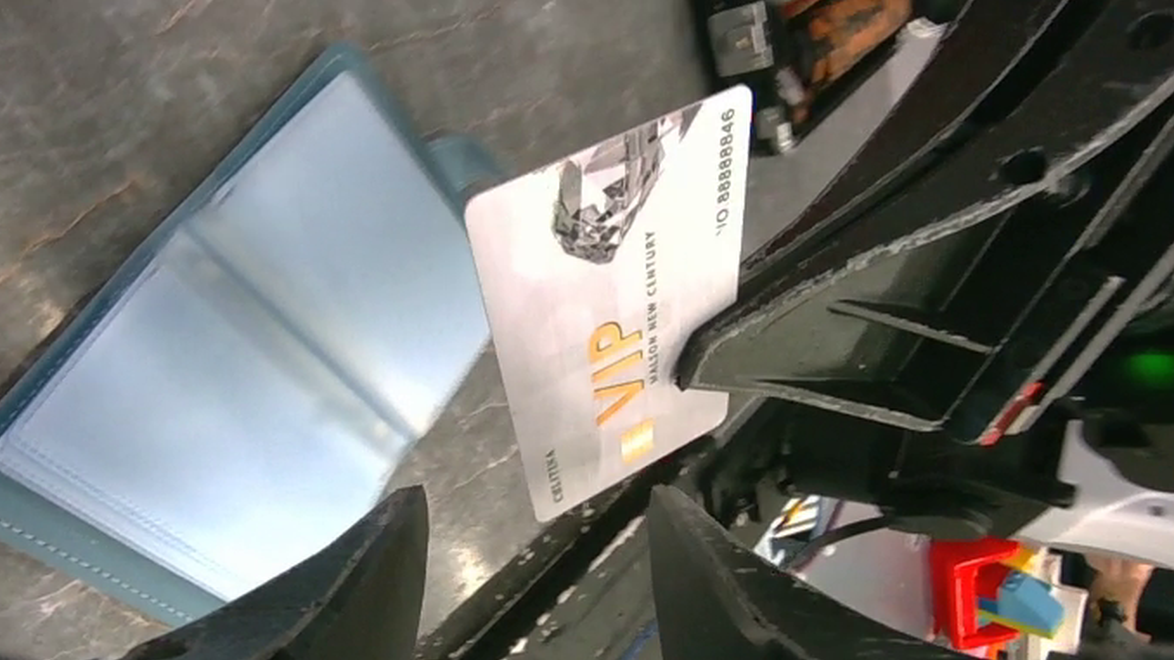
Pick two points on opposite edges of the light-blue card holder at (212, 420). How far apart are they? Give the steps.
Real size ≈ 18.0 cm
Opposite edges: (75, 574), (468, 141)
Apparent size = sqrt((468 - 75)^2 + (574 - 141)^2) = 585 px
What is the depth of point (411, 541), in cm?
12.5
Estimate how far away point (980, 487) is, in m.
0.367
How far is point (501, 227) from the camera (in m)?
0.116
